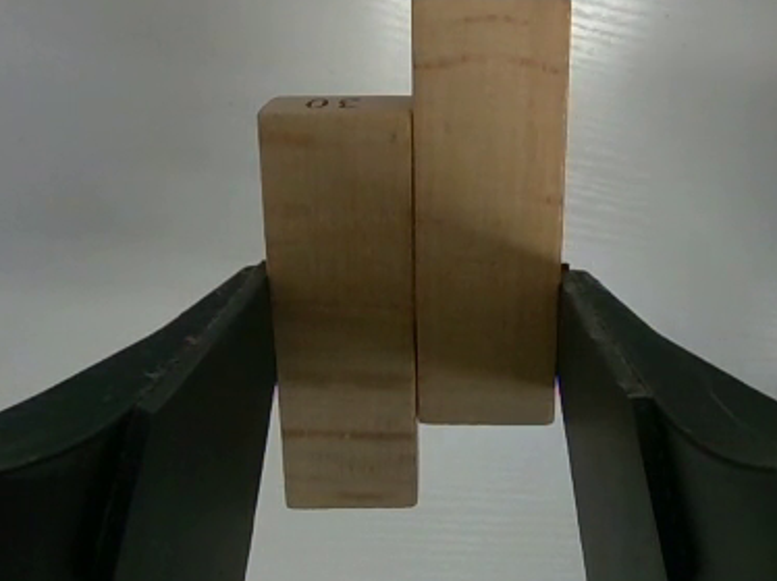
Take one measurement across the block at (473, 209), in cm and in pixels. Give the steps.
Physical size ≈ 2.4 cm
Edges: (416, 209), (561, 209)
Size in pixels = 561 − 416 = 145 px
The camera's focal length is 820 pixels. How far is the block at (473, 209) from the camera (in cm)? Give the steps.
Distance from the camera = focal length × physical size ÷ size in pixels = 820 × 2.4 ÷ 145 = 13.6 cm
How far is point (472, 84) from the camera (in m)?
0.130
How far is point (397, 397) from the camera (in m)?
0.147
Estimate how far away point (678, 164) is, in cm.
27.6
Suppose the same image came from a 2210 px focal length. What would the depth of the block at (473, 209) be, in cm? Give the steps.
Distance from the camera = focal length × physical size ÷ size in pixels = 2210 × 2.4 ÷ 145 = 36.6 cm
